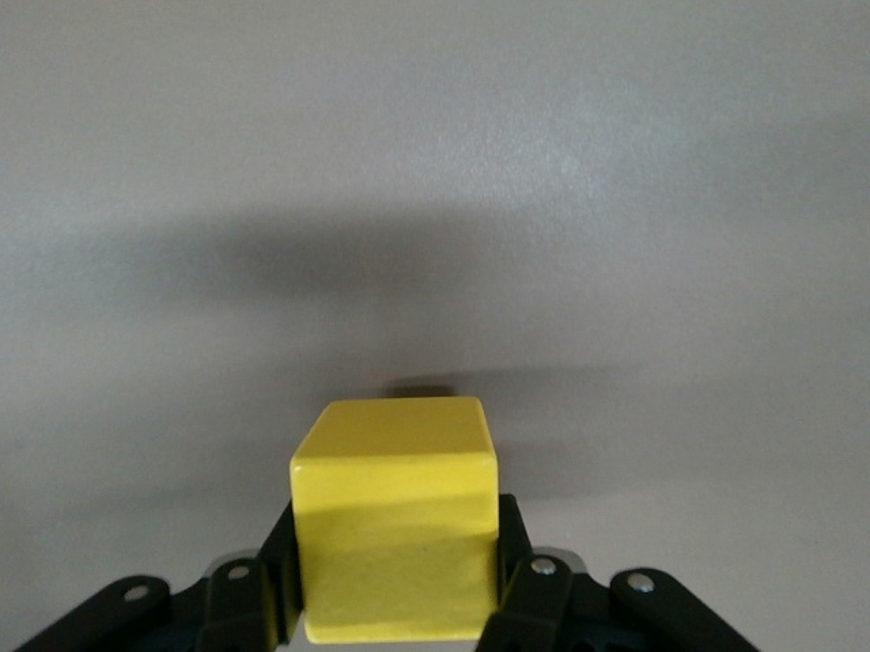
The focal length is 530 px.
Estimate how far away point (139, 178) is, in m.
0.17
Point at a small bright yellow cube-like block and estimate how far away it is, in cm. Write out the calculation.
Pixel: (394, 476)
Edge pixels: (295, 523), (496, 517)
Size in pixels = sqrt((496 - 295)^2 + (523 - 517)^2) = 201 px
Physical size ≈ 4.8 cm
Distance = focal length * physical size / size in pixels = 530 * 4.8 / 201 = 12.7 cm
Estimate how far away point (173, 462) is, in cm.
18.6
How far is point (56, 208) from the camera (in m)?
0.17
